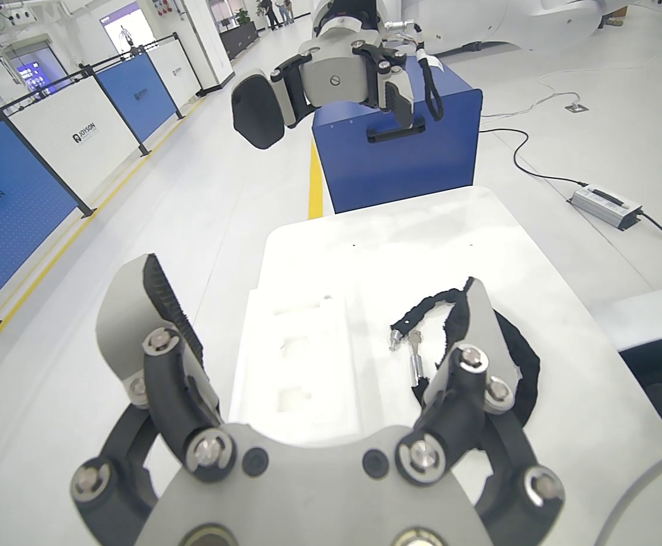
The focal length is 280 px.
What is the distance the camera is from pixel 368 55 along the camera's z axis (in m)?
0.211

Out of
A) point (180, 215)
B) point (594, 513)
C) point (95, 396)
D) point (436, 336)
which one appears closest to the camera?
point (594, 513)

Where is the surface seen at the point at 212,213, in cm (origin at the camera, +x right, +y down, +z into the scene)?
(-93.0, -46.9, 216.2)

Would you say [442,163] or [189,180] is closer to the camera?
[442,163]

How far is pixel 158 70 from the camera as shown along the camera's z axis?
13.580 feet

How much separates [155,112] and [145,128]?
42.0 centimetres

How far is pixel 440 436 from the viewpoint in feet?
0.218

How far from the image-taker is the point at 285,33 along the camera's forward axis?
5787 mm

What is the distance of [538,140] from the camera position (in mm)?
1861

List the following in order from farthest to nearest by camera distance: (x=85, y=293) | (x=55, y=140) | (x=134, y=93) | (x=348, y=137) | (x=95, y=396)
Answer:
1. (x=134, y=93)
2. (x=55, y=140)
3. (x=85, y=293)
4. (x=95, y=396)
5. (x=348, y=137)

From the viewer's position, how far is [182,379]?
0.071 metres

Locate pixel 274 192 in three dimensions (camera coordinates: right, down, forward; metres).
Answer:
(-0.443, -0.631, 2.172)

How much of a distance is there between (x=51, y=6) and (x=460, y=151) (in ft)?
25.472

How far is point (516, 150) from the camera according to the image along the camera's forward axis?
1.844 meters

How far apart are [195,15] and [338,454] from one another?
6.844 m

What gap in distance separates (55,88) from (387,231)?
415.2cm

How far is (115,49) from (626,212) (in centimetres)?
778.2

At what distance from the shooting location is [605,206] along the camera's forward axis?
50.48 inches

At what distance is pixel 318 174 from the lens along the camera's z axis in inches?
86.71

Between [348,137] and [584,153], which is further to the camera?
[584,153]

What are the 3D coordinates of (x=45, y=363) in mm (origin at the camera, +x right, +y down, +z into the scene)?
(-1653, 528, 1474)

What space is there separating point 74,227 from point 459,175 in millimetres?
3544

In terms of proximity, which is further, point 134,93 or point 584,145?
point 134,93
